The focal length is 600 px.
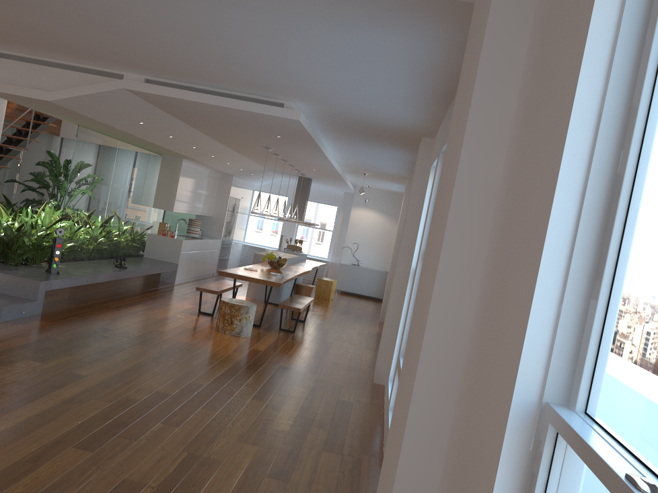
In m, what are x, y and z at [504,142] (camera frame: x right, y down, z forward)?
(0.50, -0.30, 1.70)

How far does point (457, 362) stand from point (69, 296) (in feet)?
23.5

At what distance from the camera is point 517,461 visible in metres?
1.11

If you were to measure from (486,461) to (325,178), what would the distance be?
11307 mm

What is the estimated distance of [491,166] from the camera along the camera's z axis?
170 centimetres

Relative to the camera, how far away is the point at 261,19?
354 centimetres

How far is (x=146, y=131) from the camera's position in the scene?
311 inches

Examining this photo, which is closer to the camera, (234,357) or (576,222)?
(576,222)

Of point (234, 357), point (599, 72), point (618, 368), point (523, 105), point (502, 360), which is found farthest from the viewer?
point (234, 357)

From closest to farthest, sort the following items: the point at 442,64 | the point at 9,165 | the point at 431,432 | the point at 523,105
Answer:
the point at 523,105, the point at 431,432, the point at 442,64, the point at 9,165

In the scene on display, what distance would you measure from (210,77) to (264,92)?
0.52m

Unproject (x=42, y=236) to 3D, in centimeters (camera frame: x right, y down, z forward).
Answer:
(-380, -13, 795)

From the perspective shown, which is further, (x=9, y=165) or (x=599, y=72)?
(x=9, y=165)

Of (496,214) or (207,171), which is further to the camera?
(207,171)

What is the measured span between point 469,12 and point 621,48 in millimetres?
1700

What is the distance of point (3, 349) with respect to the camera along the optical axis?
16.9 feet

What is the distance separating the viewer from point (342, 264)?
14.7m

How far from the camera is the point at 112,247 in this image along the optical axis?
9637 millimetres

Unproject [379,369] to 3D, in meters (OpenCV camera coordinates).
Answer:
(0.54, 1.34, 6.47)

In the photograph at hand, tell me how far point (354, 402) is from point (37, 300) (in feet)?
12.1

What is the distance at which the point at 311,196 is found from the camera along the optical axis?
15.8m

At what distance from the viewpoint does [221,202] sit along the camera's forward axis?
13.3 metres

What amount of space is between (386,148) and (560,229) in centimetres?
673
